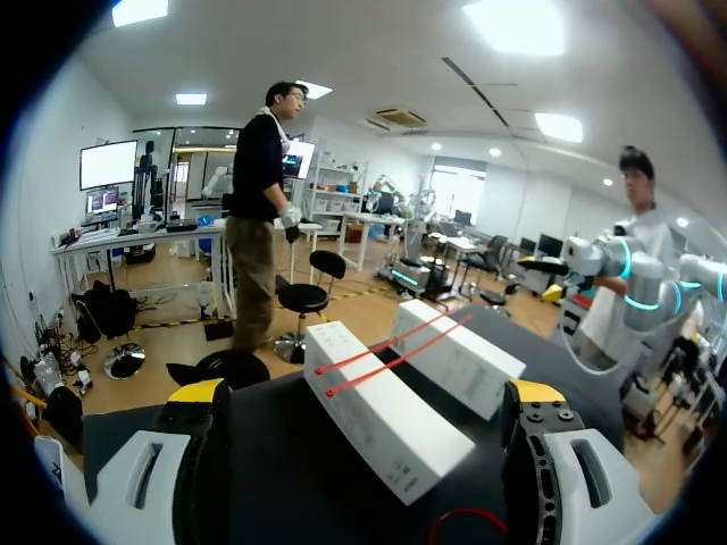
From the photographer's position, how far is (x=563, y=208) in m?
3.529

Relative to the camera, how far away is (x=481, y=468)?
0.830 feet

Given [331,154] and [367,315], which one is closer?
[367,315]

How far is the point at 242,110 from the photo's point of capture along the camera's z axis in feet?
10.911

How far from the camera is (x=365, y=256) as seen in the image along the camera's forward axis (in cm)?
414.7

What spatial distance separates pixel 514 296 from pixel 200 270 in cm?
476.5

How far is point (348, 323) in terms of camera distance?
6.768 feet

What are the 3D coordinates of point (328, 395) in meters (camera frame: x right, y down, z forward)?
(-0.043, 0.123, 0.235)

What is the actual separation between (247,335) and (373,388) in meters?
1.167

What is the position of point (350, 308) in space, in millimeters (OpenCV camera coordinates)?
(-178, 266, 2305)

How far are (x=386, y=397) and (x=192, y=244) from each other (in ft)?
12.409

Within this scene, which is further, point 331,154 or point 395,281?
point 331,154

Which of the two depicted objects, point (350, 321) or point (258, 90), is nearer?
point (350, 321)

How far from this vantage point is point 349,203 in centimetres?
493.5

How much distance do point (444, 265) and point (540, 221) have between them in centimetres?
312.8

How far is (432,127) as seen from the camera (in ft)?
11.990

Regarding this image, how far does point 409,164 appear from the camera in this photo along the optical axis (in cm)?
551.2

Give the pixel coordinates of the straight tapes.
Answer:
[386, 345]
